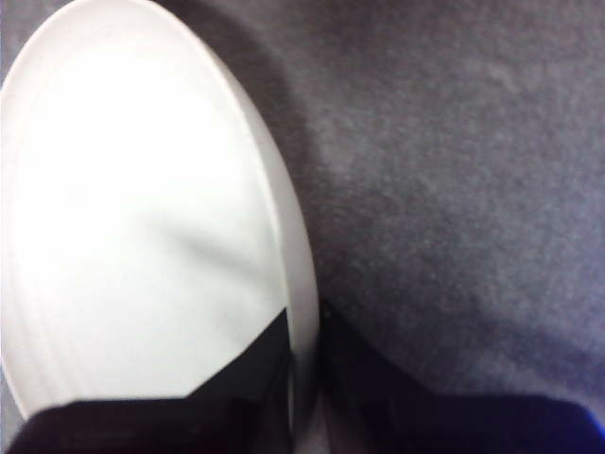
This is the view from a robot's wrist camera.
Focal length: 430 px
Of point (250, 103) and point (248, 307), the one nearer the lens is point (250, 103).
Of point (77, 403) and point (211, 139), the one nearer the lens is point (77, 403).
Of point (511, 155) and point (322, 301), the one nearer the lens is point (511, 155).
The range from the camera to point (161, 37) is 14.2 cm.
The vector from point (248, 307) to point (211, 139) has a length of 5.7 cm.
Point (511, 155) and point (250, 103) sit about 7.0 cm from each other.
